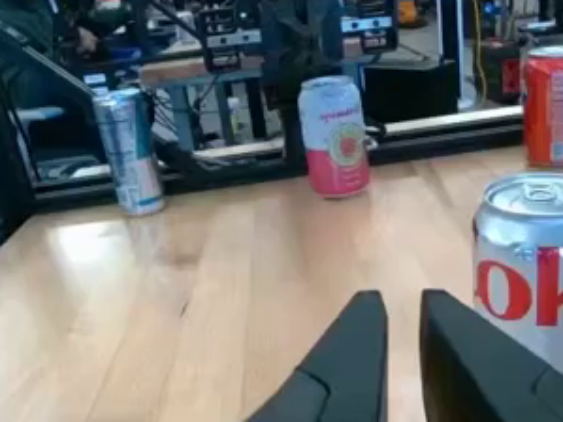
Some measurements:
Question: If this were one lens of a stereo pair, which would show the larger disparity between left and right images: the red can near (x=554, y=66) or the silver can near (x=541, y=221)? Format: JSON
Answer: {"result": "the silver can"}

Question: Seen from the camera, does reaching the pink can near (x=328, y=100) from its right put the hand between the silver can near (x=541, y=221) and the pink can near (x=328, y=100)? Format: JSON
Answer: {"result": "yes"}

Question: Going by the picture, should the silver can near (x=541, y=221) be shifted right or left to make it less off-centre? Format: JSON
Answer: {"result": "left"}

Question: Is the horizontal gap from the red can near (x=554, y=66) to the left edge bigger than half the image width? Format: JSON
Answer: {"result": "yes"}

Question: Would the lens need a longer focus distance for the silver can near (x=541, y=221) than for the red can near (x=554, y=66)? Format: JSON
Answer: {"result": "no"}

